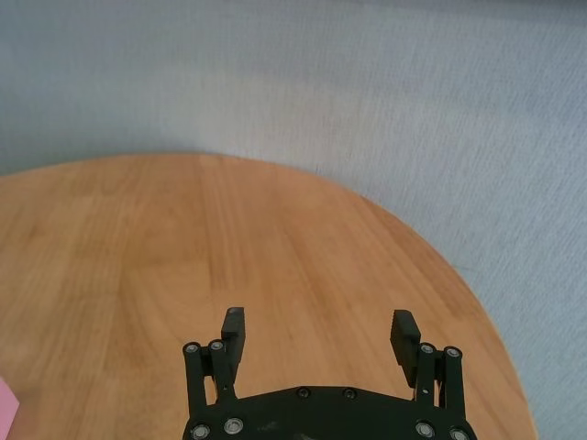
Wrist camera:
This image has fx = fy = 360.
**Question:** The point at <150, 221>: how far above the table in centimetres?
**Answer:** It's 0.0 centimeters up.

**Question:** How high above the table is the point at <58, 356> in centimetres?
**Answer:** It's 0.0 centimeters up.

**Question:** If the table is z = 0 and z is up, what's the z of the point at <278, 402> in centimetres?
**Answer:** It's 12.6 centimeters up.

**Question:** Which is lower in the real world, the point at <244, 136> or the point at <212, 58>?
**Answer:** The point at <244, 136> is lower.

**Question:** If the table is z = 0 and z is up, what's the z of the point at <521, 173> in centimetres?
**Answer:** It's 4.5 centimeters up.

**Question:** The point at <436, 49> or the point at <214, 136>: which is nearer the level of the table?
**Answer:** It's the point at <214, 136>.

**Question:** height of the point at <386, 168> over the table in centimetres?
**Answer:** Its height is 2.0 centimeters.

